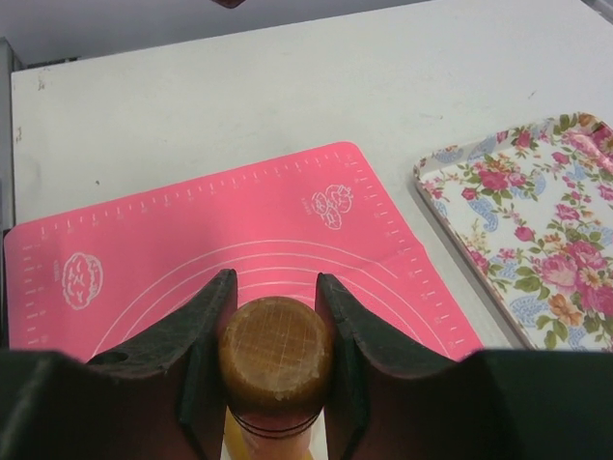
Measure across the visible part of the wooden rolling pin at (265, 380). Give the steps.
True size: about 2.3 cm
Edge pixels: (224, 380), (329, 380)
Size in the image = 329 - 224 = 105 px
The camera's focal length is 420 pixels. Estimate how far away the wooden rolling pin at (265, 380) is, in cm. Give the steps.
Distance from the camera = focal length * true size / size in the image = 420 * 2.3 / 105 = 9.2 cm
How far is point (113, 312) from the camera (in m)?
0.293
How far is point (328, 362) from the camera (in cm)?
9.3
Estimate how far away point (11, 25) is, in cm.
43.9
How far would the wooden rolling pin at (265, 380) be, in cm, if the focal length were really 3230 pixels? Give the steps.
Distance from the camera = focal length * true size / size in the image = 3230 * 2.3 / 105 = 70.8 cm
